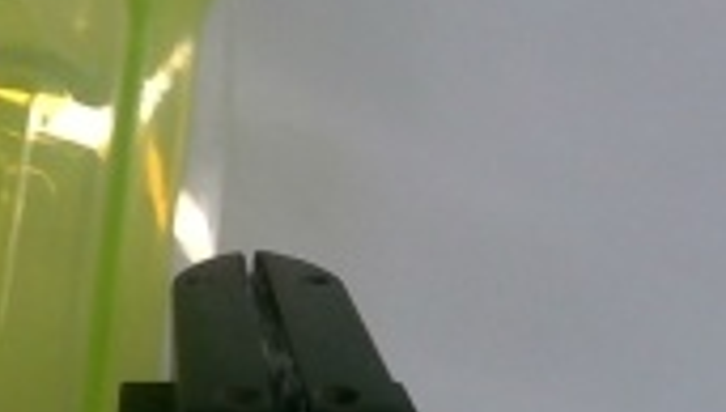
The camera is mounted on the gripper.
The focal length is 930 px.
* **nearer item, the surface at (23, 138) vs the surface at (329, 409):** the surface at (329, 409)
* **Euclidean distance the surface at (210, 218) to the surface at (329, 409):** 9 centimetres
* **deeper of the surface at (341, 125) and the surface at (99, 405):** the surface at (341, 125)
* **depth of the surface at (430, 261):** 17 centimetres
